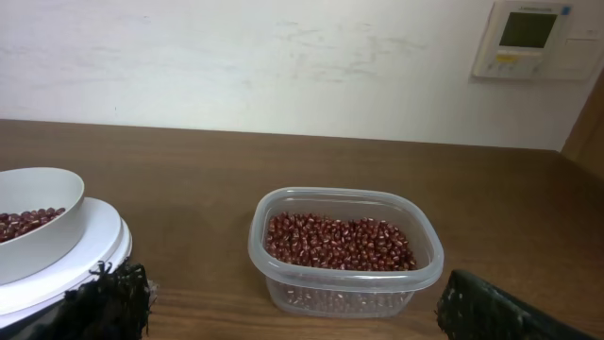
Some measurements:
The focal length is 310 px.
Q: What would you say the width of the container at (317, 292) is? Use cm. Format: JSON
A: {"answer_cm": 15.6}
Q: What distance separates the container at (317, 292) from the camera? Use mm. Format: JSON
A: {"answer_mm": 242}
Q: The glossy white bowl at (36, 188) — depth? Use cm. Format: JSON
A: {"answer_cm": 29.9}
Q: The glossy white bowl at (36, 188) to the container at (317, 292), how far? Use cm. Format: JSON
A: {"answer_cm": 29.0}
